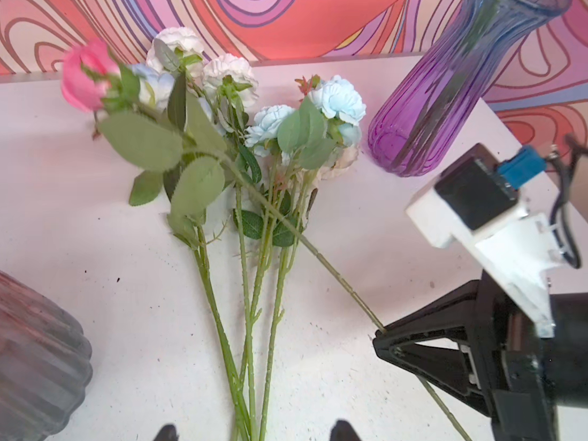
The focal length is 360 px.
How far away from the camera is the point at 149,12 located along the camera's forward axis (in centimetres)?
47.3

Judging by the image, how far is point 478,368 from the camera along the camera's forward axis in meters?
0.218

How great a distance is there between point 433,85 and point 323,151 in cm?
16.3

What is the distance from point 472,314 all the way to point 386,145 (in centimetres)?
31.4

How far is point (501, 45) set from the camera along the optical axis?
15.39 inches

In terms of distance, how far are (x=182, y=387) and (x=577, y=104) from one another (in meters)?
0.706

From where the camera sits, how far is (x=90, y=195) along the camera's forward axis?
36.7cm

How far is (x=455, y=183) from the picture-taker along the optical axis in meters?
0.198

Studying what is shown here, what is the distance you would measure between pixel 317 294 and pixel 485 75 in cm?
28.5

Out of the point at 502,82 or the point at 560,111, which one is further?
the point at 502,82

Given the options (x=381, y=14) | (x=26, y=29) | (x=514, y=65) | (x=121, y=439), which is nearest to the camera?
(x=121, y=439)

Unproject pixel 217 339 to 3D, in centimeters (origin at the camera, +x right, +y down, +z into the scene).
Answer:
(-7.4, 10.6, 33.0)

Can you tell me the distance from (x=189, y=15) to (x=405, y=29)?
39.9 cm

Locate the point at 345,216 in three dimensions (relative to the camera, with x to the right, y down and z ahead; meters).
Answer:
(0.061, -0.003, 0.457)

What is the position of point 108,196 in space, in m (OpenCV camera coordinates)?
(-0.204, -0.025, 0.373)

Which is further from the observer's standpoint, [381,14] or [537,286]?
[381,14]

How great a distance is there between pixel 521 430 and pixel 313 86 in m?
0.372

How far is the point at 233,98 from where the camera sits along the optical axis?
0.447 metres

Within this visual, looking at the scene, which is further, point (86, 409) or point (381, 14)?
point (381, 14)

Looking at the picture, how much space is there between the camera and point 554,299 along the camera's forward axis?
21.4 cm

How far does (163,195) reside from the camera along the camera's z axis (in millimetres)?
394

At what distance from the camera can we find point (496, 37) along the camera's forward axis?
386 mm

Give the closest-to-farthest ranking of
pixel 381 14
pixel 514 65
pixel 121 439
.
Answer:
pixel 121 439 → pixel 381 14 → pixel 514 65
